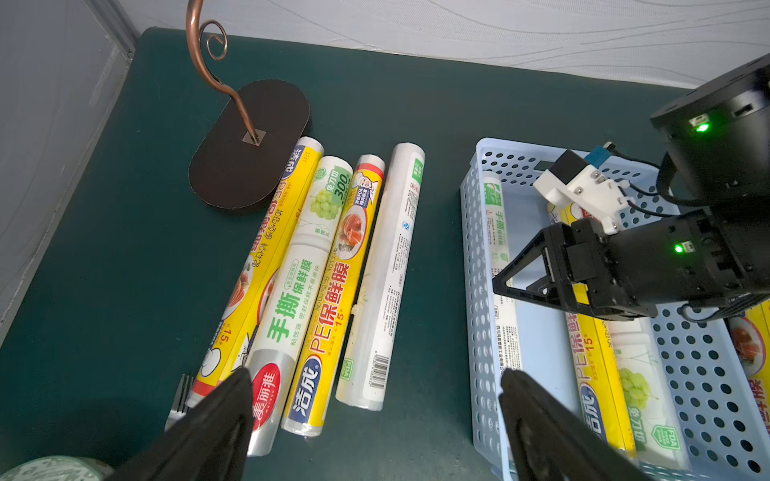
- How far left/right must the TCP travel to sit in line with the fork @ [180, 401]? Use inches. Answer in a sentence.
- To be in line with the fork @ [180, 401], the fingertips should slide 8.1 inches to the left.
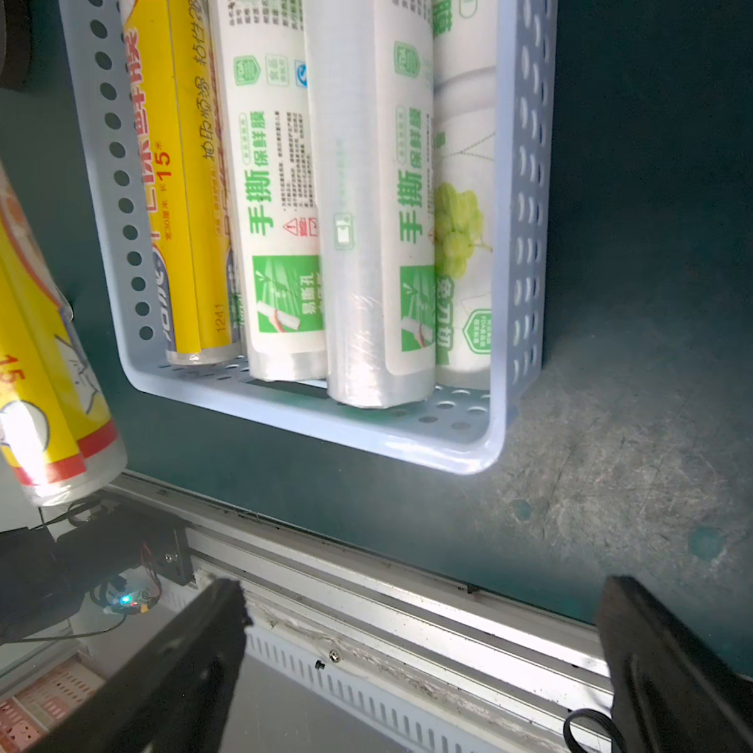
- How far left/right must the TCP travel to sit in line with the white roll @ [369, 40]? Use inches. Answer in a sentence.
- To be in line with the white roll @ [369, 40], the fingertips should slide 0.7 inches to the left.
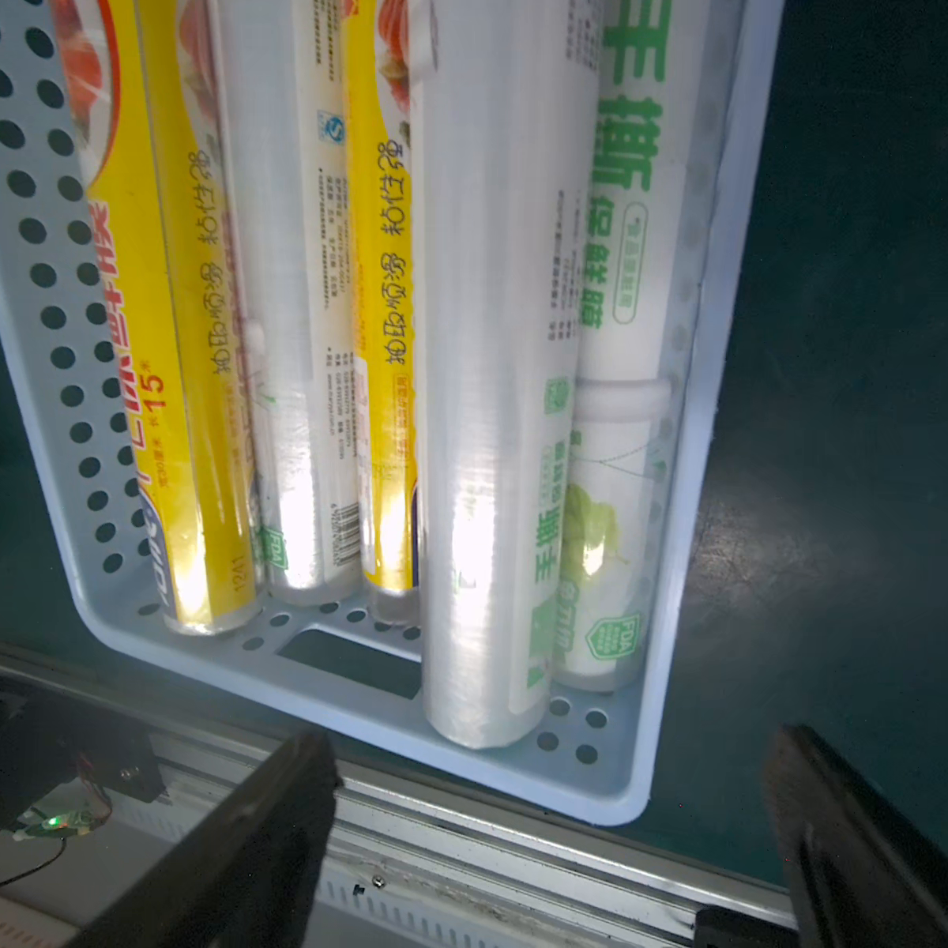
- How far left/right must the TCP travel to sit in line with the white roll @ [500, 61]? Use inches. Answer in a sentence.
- To be in line with the white roll @ [500, 61], the fingertips should slide 0.5 inches to the left.
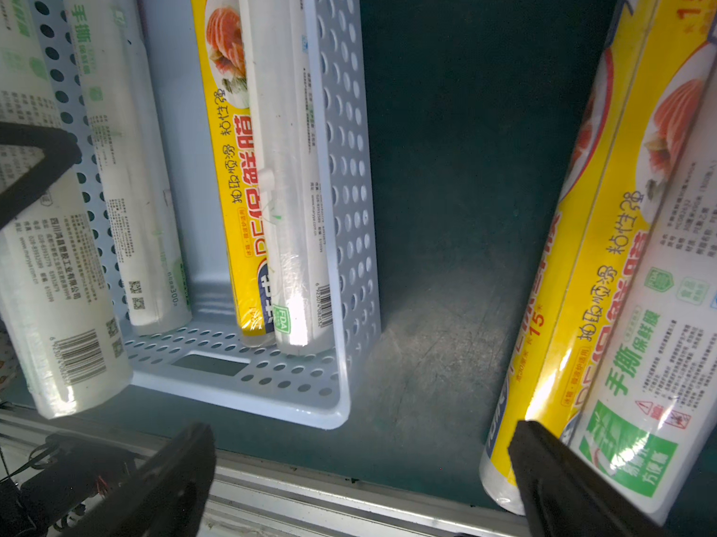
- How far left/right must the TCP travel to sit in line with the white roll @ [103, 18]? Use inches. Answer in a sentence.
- To be in line with the white roll @ [103, 18], the fingertips should slide 7.4 inches to the left.
